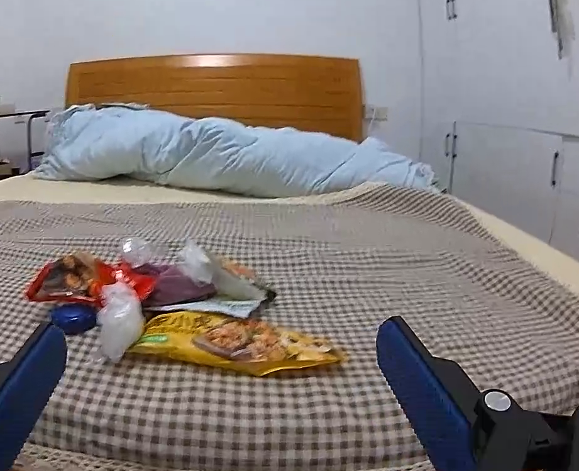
What's the as-the-crow-flies distance from the red wrapper at (x=75, y=280) to the purple packet at (x=178, y=283) in cm?
Answer:
12.7
how far apart the yellow snack bag at (x=235, y=343) and the light blue duvet at (x=226, y=157)
Give it in cm.
Answer:
85.1
Tell me the distance from the camera to pixel (x=124, y=60). Give it in cm.
Answer:
197.2
